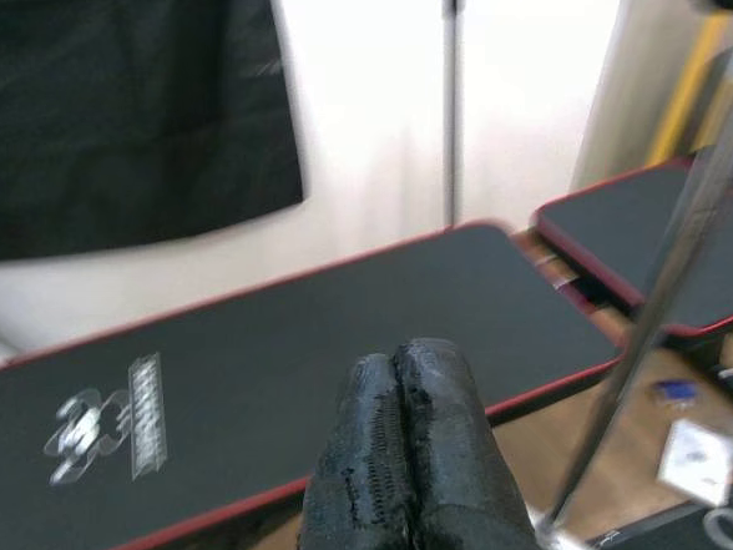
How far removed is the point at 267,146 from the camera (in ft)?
2.87

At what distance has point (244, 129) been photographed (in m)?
0.84

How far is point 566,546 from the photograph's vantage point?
82.0 cm

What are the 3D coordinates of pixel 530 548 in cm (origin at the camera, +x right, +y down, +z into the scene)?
(2.0, 3.4, 6.1)

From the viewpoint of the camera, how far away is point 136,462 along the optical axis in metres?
0.49

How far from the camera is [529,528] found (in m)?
0.06

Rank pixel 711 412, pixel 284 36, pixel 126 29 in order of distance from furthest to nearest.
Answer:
pixel 711 412 → pixel 284 36 → pixel 126 29

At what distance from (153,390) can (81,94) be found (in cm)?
44.9

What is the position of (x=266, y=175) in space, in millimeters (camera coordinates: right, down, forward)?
(-177, -179, 906)

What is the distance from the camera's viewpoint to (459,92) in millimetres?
981

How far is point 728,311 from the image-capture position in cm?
55.8

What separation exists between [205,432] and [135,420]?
7.9 centimetres

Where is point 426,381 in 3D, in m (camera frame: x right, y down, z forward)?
(0.010, 0.017, 0.081)

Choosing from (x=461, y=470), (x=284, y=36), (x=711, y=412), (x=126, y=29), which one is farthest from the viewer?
(x=711, y=412)

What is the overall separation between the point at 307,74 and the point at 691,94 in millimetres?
954

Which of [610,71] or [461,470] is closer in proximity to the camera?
[461,470]

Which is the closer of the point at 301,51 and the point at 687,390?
the point at 301,51

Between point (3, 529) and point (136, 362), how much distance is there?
190mm

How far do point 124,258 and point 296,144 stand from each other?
15.58 inches

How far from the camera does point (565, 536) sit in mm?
838

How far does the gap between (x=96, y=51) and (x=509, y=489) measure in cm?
80.1

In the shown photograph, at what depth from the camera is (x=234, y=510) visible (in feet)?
1.45

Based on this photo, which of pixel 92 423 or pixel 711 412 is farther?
pixel 711 412
